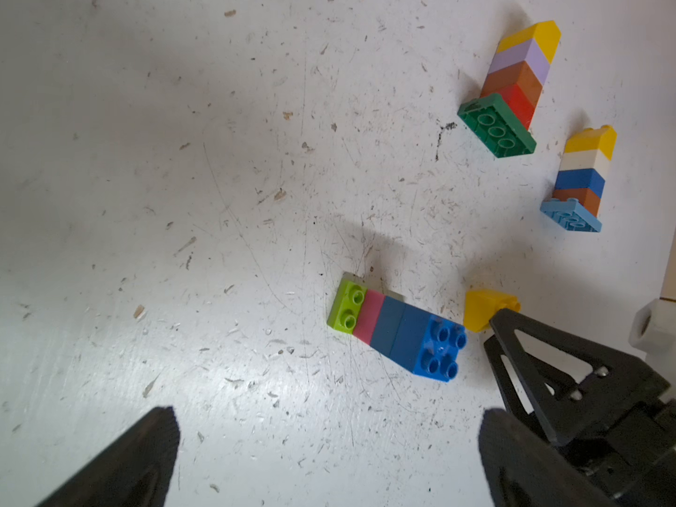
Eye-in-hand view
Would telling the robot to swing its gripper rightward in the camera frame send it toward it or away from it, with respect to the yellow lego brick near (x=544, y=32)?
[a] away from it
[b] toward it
[b] toward it
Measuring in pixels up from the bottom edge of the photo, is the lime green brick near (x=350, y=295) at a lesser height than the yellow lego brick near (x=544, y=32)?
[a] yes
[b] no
[a] yes
